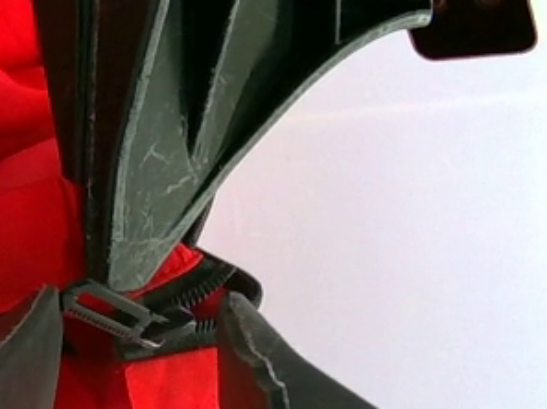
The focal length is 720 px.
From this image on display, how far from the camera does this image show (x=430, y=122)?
32.13 inches

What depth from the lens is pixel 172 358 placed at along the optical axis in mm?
173

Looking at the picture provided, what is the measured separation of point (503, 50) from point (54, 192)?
15.4cm

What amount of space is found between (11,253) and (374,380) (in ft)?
2.171

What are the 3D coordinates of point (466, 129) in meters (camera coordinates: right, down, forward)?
(0.203, -0.079, 0.811)

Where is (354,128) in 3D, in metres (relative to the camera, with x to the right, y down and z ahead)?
(0.087, -0.084, 0.824)

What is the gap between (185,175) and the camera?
16.1 centimetres

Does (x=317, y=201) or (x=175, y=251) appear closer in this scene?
(x=175, y=251)

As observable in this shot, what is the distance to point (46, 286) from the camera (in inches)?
5.58

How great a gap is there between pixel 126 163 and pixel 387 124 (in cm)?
69.5

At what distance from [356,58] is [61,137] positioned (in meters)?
0.705

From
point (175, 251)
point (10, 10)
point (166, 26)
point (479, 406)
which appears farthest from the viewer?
point (479, 406)

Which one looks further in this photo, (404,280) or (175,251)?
(404,280)

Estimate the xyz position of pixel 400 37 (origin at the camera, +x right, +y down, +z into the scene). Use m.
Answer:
(0.138, -0.184, 0.833)

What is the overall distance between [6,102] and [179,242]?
213 mm

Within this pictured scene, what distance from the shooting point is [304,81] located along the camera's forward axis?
0.181 metres

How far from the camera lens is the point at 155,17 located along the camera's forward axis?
14.0 cm

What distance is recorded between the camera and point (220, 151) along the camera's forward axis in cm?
17.0

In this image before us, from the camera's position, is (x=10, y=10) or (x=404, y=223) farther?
(x=404, y=223)

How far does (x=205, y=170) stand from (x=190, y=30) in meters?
0.031

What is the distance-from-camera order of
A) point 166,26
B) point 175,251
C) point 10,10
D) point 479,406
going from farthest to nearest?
point 479,406 > point 10,10 > point 175,251 > point 166,26

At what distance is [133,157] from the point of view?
148mm

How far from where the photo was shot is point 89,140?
0.155 m
